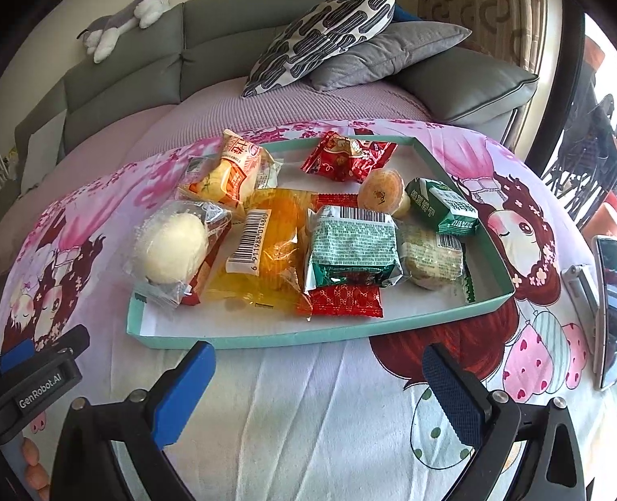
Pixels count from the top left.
3D distance between the teal tray at [272, 341] and the spot at [373, 138] ... 0.258 m
proximity winner the spot at [265, 190] vs the teal tray at [272, 341] ... The teal tray at [272, 341]
estimated depth of the spot at [345, 411] ... 0.127 m
estimated depth of the spot at [392, 395] ... 0.130 m
the spot at [388, 66] depth from viewpoint ... 0.418 m
the spot at [373, 138] z-depth ... 0.279 m
3D dist the spot at [388, 66] to the spot at [258, 377] ... 0.602 m
